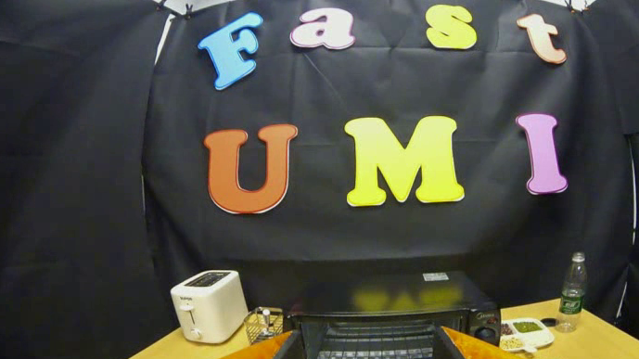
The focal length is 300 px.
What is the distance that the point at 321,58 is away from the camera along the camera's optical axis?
870 millimetres

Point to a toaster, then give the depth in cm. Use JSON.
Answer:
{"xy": [209, 305], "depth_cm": 53.9}

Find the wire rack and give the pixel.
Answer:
(377,350)

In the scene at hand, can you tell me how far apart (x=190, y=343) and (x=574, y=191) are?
3.744 ft

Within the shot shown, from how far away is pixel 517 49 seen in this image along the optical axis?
0.747m

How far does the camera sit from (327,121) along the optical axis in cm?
83.5

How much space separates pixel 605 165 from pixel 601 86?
0.330 m

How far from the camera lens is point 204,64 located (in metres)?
0.946

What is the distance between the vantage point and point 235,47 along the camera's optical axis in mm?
936

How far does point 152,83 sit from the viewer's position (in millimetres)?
903

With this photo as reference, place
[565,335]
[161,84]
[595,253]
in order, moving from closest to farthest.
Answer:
[565,335] < [595,253] < [161,84]

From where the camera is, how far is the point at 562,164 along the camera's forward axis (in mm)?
659

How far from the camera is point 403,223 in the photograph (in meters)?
0.732

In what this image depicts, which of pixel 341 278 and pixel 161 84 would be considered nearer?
pixel 341 278

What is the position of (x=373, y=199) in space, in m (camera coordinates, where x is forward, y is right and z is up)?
(0.759, 0.139, -0.060)

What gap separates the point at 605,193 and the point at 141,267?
1499mm

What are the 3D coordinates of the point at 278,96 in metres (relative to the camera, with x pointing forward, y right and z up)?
(0.877, -0.132, 0.291)

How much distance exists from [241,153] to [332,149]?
0.892 ft

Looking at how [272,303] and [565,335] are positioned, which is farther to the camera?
[272,303]
